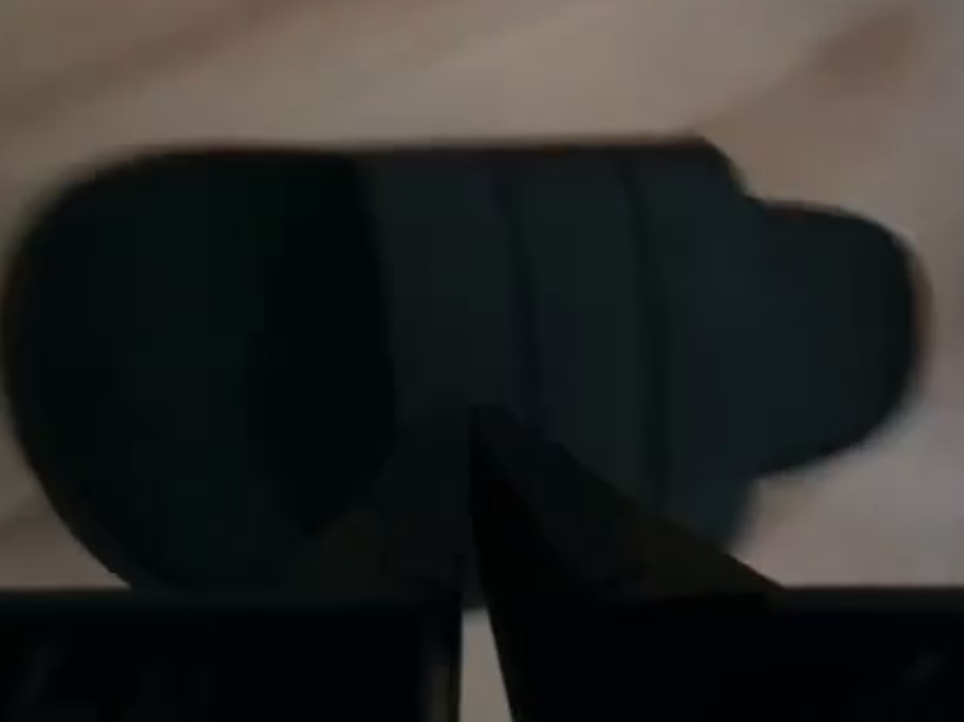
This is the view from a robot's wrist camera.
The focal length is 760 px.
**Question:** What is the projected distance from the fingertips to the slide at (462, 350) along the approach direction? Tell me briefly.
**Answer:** Estimated 38 millimetres.

